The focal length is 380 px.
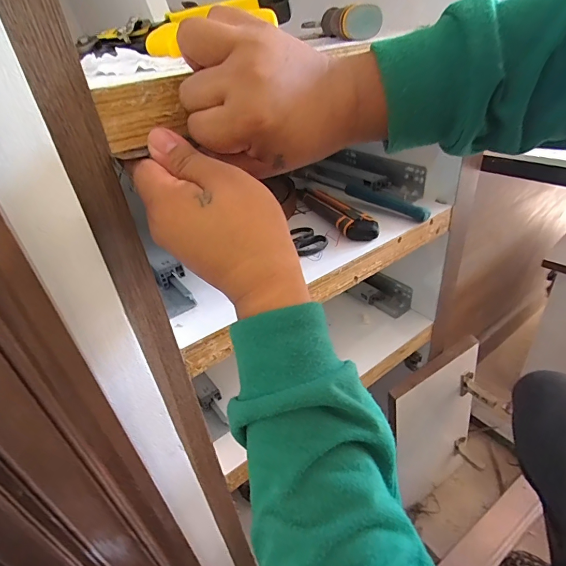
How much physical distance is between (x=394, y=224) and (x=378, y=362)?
22.3 centimetres

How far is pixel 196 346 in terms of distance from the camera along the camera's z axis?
0.355 metres

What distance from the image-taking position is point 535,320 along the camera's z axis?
1.247 m

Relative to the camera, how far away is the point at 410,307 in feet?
2.287

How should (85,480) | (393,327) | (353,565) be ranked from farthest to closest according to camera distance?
(393,327)
(85,480)
(353,565)

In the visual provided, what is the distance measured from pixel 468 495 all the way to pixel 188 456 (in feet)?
2.563

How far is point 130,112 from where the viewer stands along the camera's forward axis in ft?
0.787

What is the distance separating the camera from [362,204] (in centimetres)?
55.4

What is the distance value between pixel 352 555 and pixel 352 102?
262mm

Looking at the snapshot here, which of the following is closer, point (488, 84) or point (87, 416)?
point (488, 84)

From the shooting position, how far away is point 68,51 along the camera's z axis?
0.207 metres

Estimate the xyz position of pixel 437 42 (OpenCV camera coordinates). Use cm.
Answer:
(9.5, -14.8, 22.9)

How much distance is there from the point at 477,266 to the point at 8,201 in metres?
0.959

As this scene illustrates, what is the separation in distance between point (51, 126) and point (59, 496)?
257mm

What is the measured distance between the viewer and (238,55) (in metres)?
0.220

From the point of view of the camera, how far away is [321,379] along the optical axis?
20.4 centimetres

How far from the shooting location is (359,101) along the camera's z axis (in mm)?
244

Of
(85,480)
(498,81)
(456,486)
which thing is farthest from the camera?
(456,486)

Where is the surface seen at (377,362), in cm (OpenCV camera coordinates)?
(15.1, 12.6, 59.5)

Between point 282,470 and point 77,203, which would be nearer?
point 282,470

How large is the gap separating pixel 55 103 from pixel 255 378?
194mm

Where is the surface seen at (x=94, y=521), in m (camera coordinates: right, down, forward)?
(-0.154, 0.195, 0.309)

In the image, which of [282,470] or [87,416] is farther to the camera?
[87,416]
